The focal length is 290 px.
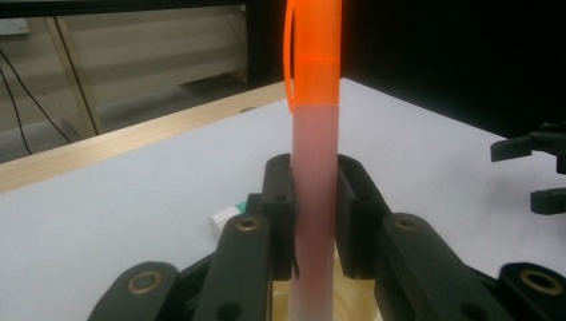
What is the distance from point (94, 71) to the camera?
128.4 cm

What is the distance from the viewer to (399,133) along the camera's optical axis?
0.473 meters

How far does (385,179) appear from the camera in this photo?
371mm

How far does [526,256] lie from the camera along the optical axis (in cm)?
28.7

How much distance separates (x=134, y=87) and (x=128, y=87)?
1.07 inches

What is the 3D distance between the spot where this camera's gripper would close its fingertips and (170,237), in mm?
211

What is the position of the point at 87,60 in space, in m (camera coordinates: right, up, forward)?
(-0.852, 0.434, 1.248)

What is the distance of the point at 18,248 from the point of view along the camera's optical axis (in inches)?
10.02

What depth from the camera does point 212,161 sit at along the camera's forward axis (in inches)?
14.77

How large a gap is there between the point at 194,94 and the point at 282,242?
1.955 meters

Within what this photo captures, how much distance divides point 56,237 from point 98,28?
1.296 metres

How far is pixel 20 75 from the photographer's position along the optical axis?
43.29 inches

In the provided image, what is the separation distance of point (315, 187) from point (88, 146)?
0.438 meters

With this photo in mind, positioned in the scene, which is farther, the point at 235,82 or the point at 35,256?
the point at 235,82

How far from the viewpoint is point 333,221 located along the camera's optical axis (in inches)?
3.58

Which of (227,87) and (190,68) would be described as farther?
(227,87)

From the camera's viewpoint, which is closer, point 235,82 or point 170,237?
point 170,237

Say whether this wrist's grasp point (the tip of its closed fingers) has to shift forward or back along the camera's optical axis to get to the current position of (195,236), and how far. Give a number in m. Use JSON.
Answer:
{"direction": "forward", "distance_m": 0.166}

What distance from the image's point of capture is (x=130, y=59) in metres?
1.378

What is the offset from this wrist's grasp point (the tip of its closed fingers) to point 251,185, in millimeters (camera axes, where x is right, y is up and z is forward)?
(-47, -21, 231)

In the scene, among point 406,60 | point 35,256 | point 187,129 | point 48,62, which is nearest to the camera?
point 35,256

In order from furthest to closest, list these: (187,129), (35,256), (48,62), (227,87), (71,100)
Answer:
(227,87) → (71,100) → (48,62) → (187,129) → (35,256)

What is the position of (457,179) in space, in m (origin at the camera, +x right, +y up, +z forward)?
(0.230, -0.025, 0.382)

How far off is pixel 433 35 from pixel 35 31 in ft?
4.545

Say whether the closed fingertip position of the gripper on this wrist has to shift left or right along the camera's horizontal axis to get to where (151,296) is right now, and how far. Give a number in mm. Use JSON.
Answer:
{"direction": "left", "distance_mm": 34}

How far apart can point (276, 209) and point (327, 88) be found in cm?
3.7

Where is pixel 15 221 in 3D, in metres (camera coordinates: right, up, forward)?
(-0.258, -0.058, 0.277)
